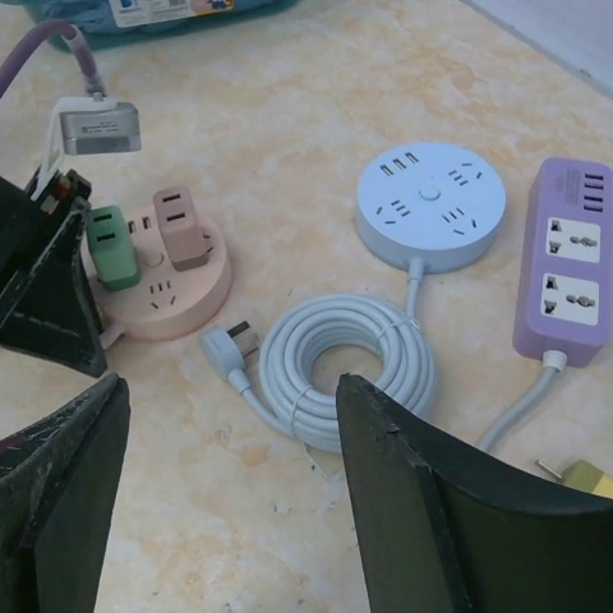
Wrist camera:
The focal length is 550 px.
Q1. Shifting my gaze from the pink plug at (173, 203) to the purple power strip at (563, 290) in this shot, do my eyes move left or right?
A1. right

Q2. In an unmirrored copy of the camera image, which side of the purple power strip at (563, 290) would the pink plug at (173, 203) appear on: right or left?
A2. left

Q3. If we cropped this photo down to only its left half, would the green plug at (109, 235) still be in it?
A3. yes

